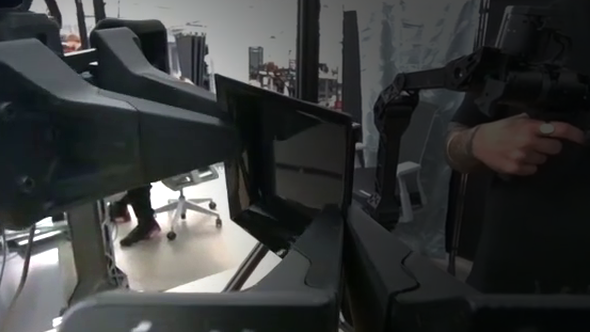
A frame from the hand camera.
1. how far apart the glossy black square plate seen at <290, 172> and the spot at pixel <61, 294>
About 2.41 meters.
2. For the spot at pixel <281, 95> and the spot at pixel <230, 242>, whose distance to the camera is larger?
The spot at pixel <230, 242>.
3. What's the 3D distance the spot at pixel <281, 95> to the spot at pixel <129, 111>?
About 0.05 meters.
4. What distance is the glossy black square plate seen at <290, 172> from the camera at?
About 0.12 meters.
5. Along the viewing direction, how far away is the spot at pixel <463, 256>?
About 2.36 meters.
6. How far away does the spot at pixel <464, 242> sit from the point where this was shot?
About 2.33 meters.
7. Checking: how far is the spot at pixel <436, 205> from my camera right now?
About 2.33 meters.
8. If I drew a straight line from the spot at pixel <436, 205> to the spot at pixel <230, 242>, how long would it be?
About 1.54 meters.
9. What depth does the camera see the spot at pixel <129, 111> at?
About 0.12 meters.
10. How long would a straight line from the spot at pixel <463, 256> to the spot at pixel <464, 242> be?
About 0.11 meters.
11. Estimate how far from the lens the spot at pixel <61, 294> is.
About 2.01 meters.
